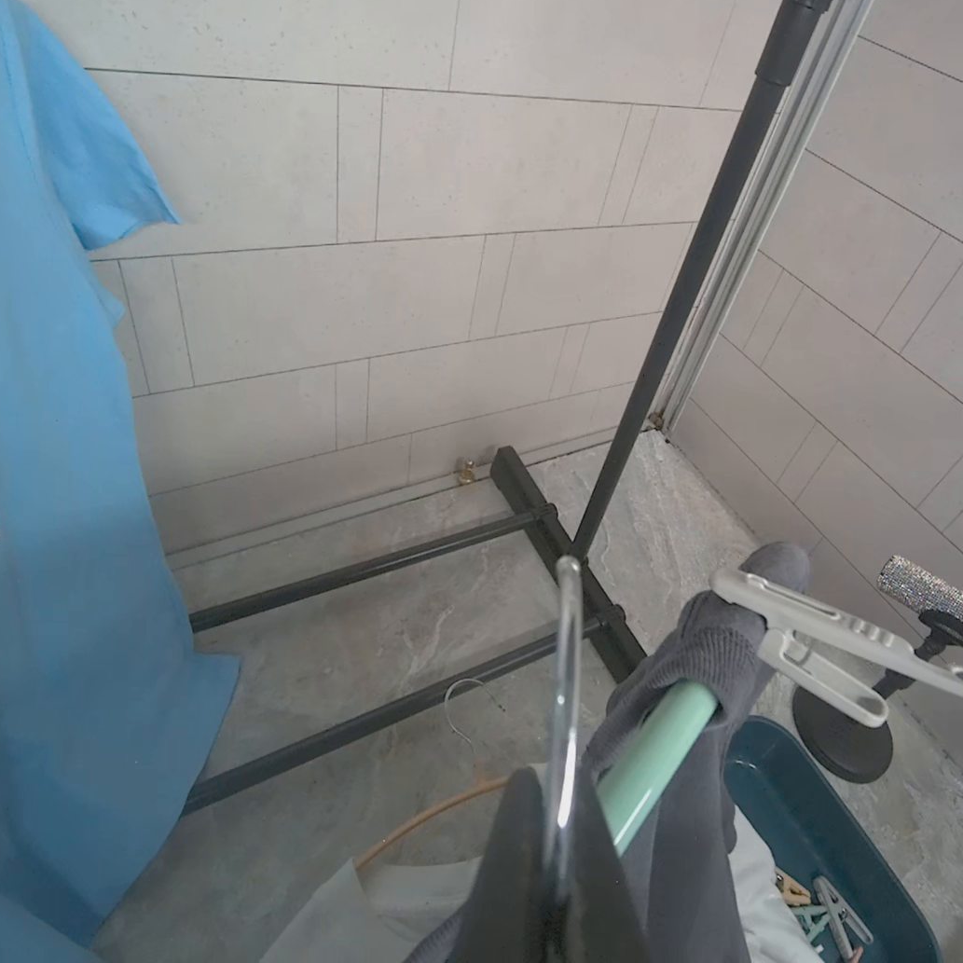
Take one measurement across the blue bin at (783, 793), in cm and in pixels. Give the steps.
Real span ~ 7.8 cm
Edges: (795, 876), (861, 829)
Span in the image = sqrt((861 - 795)**2 + (876 - 829)**2) = 81 px
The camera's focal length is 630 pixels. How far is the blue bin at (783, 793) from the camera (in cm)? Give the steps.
Distance = focal length * real span / span in the image = 630 * 7.8 / 81 = 60.7 cm
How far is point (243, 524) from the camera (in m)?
0.727
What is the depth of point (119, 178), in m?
0.415
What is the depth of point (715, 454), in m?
1.001
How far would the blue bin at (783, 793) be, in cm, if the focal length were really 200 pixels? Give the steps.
Distance = focal length * real span / span in the image = 200 * 7.8 / 81 = 19.3 cm
